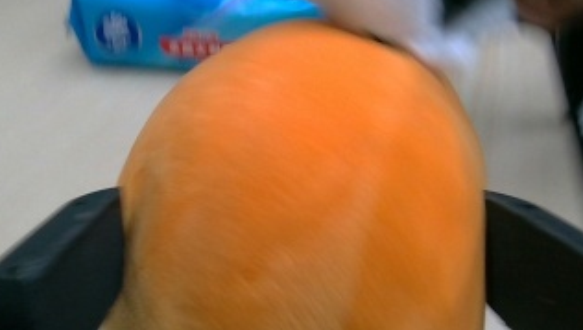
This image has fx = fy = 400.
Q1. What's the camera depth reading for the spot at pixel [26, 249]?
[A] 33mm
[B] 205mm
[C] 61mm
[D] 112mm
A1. C

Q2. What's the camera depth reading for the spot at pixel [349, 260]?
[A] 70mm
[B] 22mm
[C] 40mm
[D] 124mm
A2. A

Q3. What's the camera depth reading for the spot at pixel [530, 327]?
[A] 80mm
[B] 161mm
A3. A

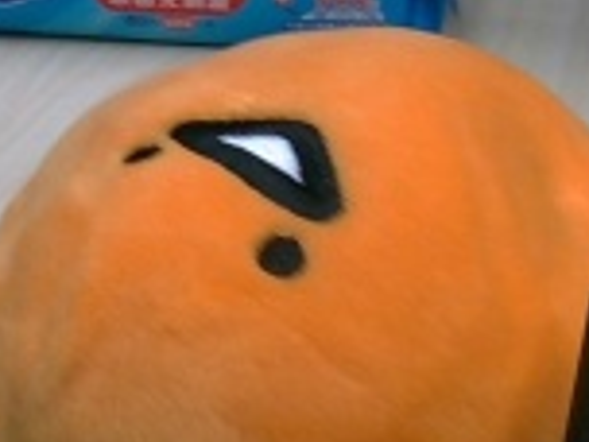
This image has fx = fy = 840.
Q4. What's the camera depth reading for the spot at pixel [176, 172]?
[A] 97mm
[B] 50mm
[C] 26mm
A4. A

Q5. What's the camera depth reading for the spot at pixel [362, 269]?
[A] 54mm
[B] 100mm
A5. B

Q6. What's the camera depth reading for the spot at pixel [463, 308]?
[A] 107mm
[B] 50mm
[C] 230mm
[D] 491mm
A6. A

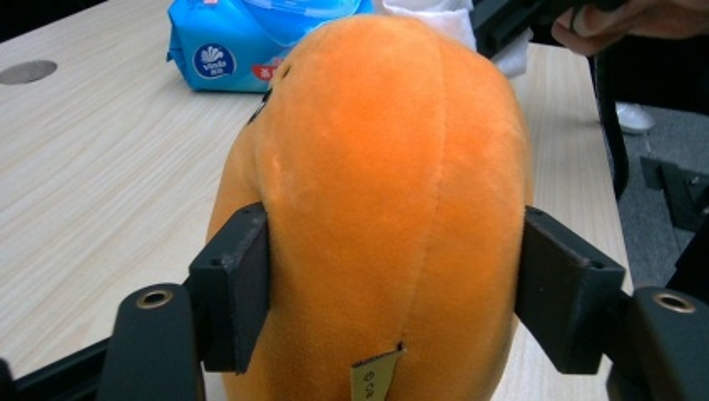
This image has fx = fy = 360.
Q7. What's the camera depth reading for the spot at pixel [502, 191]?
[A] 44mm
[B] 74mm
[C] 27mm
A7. B

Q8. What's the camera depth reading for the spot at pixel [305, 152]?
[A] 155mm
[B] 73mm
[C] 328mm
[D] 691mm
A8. B

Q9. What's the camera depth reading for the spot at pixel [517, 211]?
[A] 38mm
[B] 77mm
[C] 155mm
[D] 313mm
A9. B

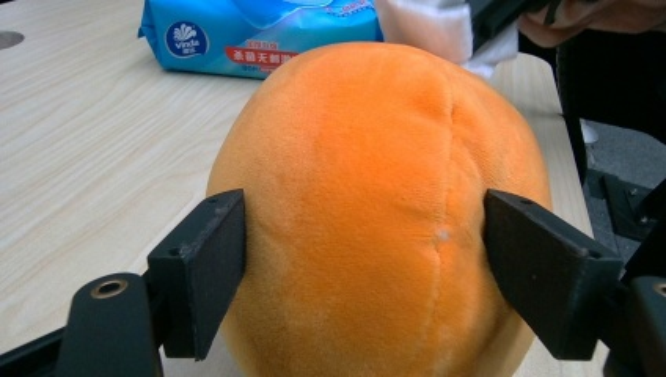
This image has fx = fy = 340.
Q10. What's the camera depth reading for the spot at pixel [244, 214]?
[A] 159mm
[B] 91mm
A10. B

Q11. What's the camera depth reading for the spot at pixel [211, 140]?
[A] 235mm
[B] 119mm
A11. A

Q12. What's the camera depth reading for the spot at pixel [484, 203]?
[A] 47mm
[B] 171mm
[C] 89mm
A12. C

